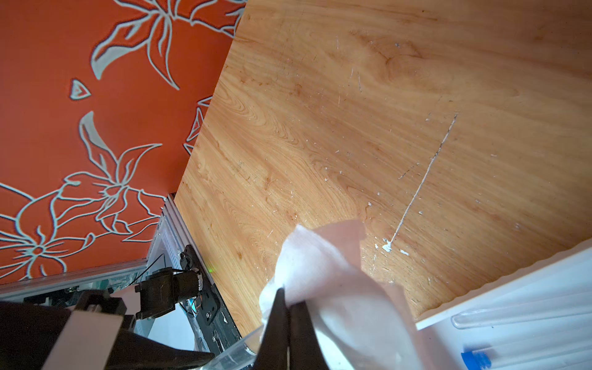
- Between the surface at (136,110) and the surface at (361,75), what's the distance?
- About 22.2 inches
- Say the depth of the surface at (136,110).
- About 21.6 inches
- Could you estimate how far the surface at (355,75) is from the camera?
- About 13.1 inches
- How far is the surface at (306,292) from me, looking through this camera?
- About 3.4 inches
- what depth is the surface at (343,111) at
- About 13.4 inches
